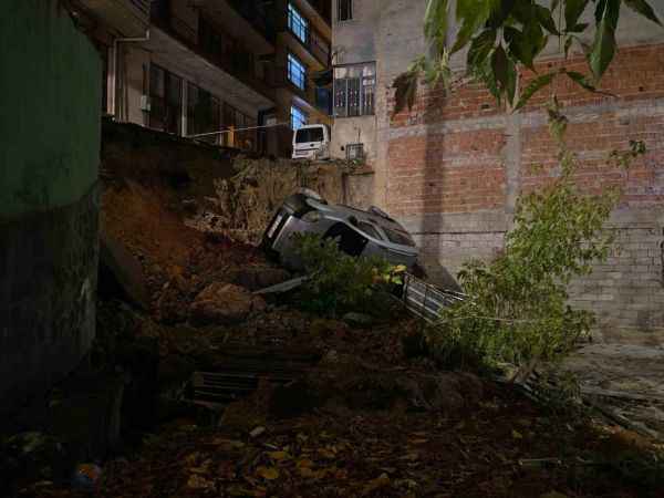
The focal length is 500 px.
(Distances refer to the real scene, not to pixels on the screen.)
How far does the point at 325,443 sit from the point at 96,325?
230 centimetres

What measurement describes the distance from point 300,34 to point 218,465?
85.7ft

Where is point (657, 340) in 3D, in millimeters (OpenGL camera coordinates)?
(5994, -1679, -9258)

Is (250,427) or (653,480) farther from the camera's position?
(250,427)

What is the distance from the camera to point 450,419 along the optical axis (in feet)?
12.0

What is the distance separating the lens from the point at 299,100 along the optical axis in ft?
82.5

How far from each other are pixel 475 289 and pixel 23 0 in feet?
12.8

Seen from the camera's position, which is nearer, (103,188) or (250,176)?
(103,188)

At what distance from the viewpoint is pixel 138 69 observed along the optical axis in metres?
15.6

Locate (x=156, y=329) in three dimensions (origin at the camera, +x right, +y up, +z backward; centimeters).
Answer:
(-192, -88, -550)

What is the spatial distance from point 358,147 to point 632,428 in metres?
10.6

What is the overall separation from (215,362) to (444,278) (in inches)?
278

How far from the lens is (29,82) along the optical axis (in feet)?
7.47

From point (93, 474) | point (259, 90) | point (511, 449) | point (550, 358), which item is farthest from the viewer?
point (259, 90)

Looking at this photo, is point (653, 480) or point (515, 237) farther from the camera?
point (515, 237)

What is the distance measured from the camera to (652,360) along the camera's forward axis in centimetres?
768

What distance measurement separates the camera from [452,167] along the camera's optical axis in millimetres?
11055

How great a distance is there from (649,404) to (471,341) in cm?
194

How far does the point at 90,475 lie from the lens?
240 cm

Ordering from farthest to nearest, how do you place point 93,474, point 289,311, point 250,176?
point 250,176
point 289,311
point 93,474

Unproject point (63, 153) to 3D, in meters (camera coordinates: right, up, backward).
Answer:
(-1.43, 0.51, -2.68)

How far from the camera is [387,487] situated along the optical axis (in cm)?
251

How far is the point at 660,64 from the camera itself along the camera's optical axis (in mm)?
9547
